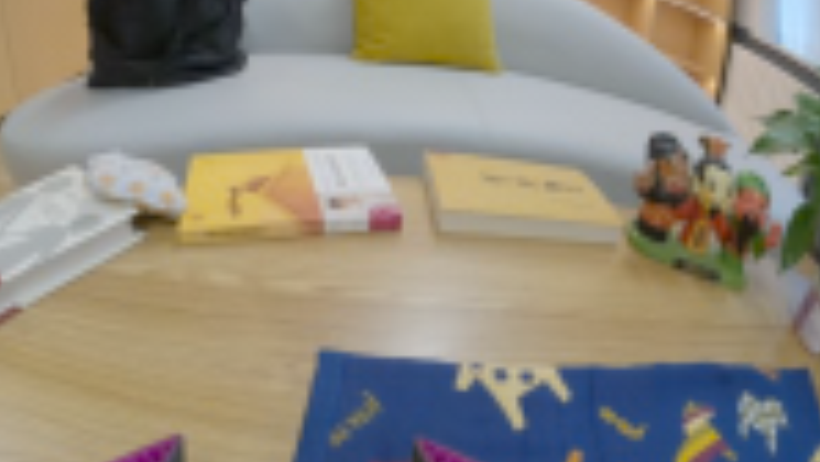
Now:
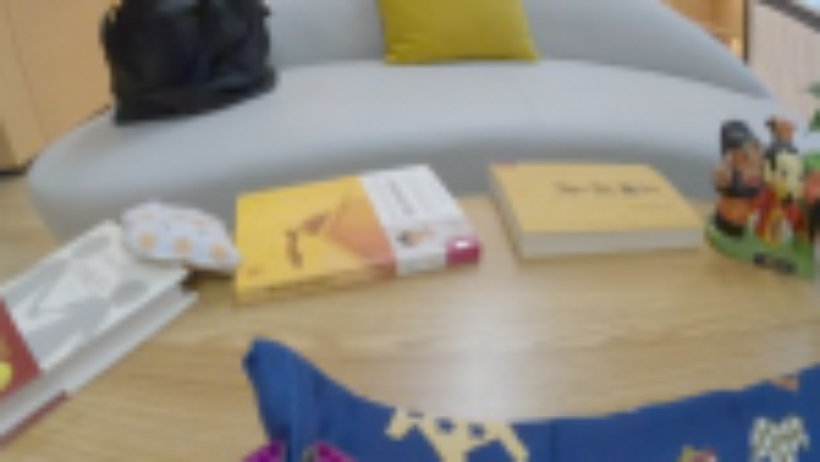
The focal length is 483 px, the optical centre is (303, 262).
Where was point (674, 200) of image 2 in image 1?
[596, 201]
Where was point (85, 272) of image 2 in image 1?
[48, 205]
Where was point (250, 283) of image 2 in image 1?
[192, 227]
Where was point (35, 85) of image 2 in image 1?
[14, 44]
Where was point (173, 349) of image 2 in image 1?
[118, 277]
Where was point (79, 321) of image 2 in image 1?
[38, 244]
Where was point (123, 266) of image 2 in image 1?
[83, 201]
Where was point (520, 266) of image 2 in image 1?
[436, 238]
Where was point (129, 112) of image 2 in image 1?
[102, 79]
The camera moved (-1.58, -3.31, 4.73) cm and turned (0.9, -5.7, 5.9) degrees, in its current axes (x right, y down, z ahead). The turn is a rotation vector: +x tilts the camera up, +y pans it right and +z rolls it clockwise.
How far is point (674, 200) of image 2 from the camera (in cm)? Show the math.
In image 1: (596, 201)
Lens distortion: too large to triangulate
Depth ≈ 36.7 cm
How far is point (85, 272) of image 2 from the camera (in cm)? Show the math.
In image 1: (48, 205)
Lens distortion: too large to triangulate
Depth ≈ 38.3 cm
